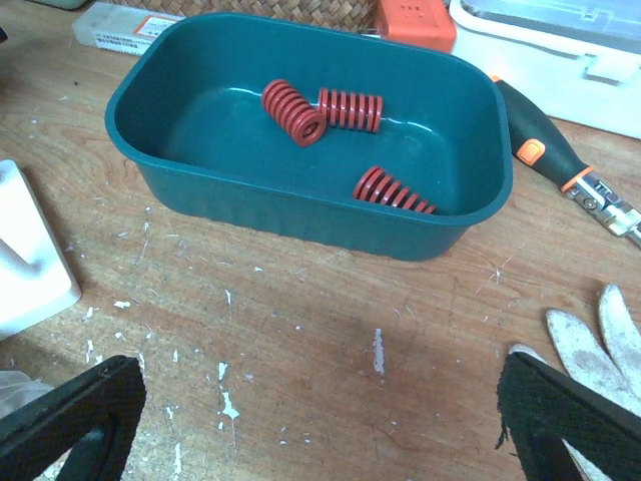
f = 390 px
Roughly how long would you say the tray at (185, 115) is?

24.2 centimetres

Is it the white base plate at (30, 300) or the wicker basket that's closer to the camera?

the white base plate

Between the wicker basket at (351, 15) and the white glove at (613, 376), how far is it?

33.3 centimetres

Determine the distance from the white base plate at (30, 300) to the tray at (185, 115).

17.3 centimetres

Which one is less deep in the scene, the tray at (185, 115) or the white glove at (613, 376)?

the white glove

